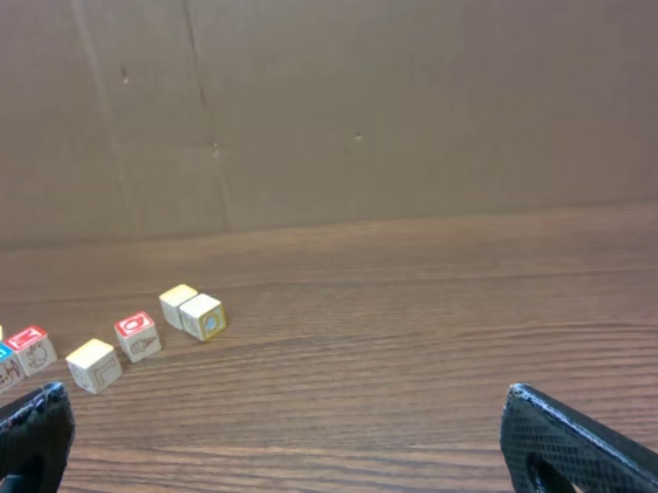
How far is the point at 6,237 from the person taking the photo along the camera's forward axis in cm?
66.1

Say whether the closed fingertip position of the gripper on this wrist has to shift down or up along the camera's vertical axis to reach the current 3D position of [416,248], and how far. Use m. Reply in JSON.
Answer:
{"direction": "up", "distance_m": 0.032}

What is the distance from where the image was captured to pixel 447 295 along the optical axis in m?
0.454

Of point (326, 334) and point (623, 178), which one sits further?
point (623, 178)

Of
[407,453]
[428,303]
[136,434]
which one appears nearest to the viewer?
[407,453]

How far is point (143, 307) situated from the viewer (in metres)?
0.476

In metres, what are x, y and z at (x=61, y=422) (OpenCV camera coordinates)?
(-0.054, 0.036, 0.085)

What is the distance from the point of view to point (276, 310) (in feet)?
1.480

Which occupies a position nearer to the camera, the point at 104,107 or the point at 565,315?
the point at 565,315

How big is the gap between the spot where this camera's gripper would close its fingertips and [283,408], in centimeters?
25.6

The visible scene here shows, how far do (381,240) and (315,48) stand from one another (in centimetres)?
25.0

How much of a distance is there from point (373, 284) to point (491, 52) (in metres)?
0.309

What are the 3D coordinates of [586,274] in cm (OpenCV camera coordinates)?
(25.3, 2.8, 46.7)

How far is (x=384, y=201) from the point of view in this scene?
62.2 cm

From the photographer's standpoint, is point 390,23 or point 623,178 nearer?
point 390,23

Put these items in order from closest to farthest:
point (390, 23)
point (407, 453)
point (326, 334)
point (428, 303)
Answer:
point (407, 453) < point (326, 334) < point (428, 303) < point (390, 23)

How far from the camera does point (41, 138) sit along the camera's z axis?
592 millimetres

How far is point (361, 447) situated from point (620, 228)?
43.3cm

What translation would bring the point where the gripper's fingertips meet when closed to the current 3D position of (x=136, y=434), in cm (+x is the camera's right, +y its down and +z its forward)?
(-13.4, 10.6, 22.3)

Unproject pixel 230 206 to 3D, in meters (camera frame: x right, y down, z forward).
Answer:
(-0.142, -0.058, 0.628)

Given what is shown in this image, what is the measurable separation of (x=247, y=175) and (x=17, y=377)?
36.1 cm

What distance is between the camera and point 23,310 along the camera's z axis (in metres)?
0.490

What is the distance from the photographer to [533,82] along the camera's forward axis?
55.4 cm

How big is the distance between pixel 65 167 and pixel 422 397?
0.575m

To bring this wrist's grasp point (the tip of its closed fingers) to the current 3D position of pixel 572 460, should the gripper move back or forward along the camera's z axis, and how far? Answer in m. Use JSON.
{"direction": "back", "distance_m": 0.018}

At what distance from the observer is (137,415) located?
334 millimetres

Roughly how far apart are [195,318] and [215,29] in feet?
1.174
